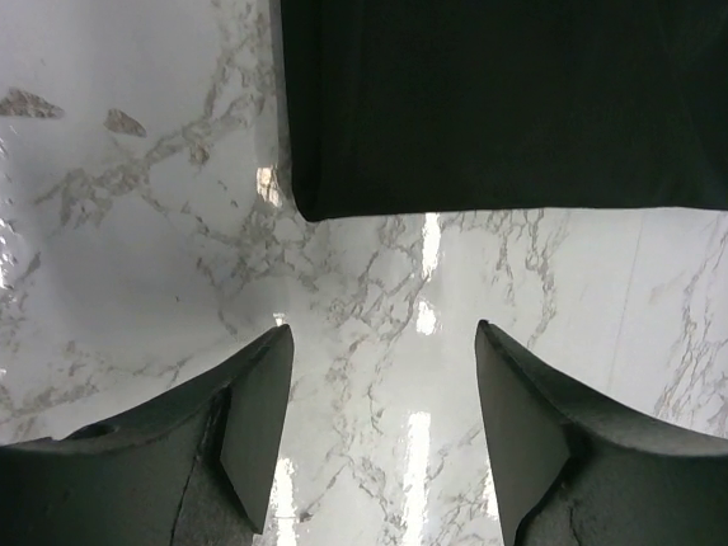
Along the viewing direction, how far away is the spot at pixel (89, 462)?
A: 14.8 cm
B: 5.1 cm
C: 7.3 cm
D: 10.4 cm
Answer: B: 5.1 cm
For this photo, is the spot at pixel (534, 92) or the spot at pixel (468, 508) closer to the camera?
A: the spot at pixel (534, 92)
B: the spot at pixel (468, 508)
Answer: A: the spot at pixel (534, 92)
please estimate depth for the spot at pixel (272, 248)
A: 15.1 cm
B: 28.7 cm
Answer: A: 15.1 cm
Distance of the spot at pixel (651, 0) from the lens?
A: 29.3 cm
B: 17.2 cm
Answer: B: 17.2 cm
